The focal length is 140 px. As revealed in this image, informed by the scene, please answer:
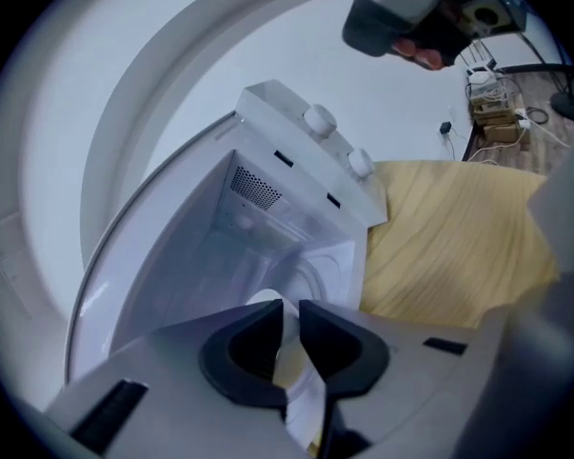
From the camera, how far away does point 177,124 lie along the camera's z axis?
362 millimetres

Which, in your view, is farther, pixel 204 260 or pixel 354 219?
pixel 204 260

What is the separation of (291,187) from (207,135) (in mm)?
97

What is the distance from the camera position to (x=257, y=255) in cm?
37.4

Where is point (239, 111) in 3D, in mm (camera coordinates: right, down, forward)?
(-51, -125, 124)

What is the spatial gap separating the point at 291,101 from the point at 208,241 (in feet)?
1.06

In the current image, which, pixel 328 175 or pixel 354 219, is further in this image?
pixel 354 219

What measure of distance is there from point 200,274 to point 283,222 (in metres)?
0.25

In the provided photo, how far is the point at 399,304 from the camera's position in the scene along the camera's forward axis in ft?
0.43

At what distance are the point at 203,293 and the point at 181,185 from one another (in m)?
0.29

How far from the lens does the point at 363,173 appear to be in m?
0.16

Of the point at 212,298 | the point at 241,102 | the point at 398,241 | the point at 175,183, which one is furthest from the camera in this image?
the point at 212,298

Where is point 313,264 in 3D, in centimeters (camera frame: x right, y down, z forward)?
(4.3, 5.6, 22.5)

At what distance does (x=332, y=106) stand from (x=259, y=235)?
516mm

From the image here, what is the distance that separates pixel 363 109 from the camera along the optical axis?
0.38 m

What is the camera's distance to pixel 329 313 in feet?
0.26

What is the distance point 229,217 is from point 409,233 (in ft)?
0.93

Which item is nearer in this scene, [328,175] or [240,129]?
[240,129]

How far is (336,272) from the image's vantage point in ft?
0.59

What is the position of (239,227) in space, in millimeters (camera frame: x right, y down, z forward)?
(-90, -5, 265)

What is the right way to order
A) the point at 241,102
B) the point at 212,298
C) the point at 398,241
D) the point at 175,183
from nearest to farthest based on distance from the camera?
the point at 175,183, the point at 241,102, the point at 398,241, the point at 212,298

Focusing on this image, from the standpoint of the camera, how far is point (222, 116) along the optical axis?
0.381 ft

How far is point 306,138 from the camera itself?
0.440 feet
